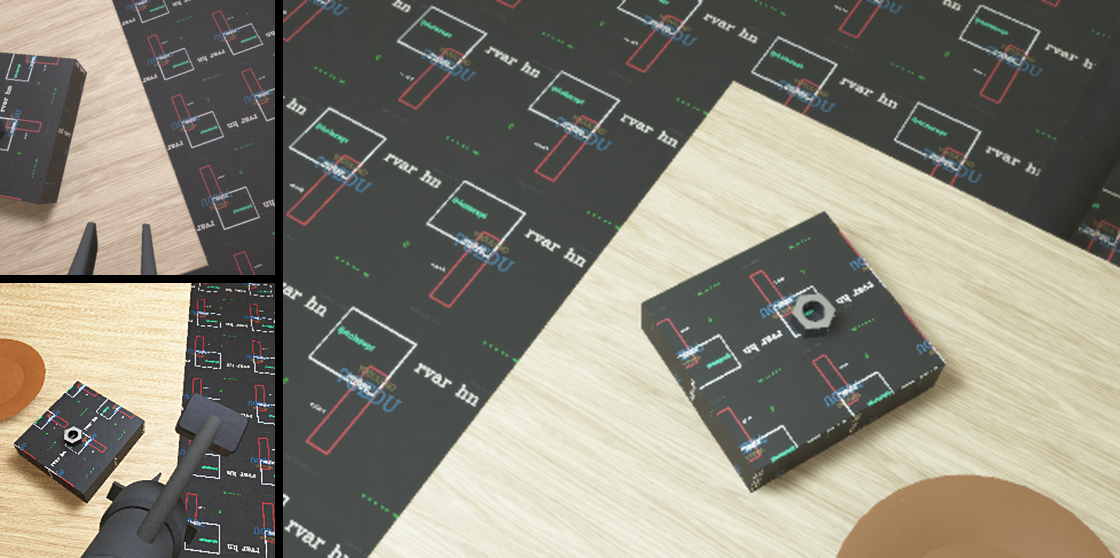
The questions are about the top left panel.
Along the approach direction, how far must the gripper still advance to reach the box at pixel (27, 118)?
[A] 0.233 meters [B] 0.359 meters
[A] 0.233 meters
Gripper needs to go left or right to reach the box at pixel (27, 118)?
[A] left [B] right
[A] left
